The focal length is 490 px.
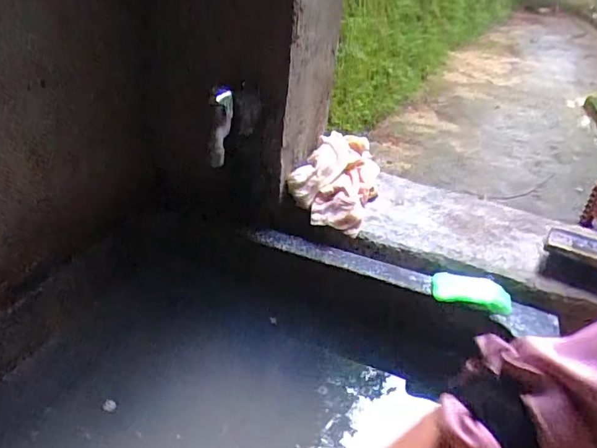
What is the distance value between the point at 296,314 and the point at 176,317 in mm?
159

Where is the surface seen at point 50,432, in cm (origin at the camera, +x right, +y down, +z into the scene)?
(-26.7, 22.5, 52.0)

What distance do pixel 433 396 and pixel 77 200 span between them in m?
0.531

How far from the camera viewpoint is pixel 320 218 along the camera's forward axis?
67.9 cm

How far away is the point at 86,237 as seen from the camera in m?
0.609

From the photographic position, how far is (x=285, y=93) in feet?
1.986

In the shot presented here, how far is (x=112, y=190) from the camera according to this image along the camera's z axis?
0.630 m

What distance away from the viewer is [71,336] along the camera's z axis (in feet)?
1.906

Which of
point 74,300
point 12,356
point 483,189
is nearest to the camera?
point 12,356

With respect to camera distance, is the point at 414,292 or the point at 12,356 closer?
the point at 12,356

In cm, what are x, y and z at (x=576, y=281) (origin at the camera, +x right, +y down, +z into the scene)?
(33.6, 6.9, 60.7)

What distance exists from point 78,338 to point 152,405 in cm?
12.5

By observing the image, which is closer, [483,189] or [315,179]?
[315,179]

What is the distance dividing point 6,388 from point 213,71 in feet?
1.304

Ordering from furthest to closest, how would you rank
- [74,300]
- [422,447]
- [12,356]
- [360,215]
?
[360,215] → [74,300] → [12,356] → [422,447]

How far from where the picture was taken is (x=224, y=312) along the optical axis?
0.653 meters

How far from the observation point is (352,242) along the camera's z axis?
0.676 m

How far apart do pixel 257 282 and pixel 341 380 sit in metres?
0.186

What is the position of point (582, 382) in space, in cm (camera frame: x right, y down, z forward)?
(11.4, 6.4, 20.2)

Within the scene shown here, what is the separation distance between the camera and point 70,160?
23.58 inches

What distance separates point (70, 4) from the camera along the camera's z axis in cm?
52.5

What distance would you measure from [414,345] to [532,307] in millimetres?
150

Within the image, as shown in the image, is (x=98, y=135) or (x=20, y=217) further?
(x=98, y=135)
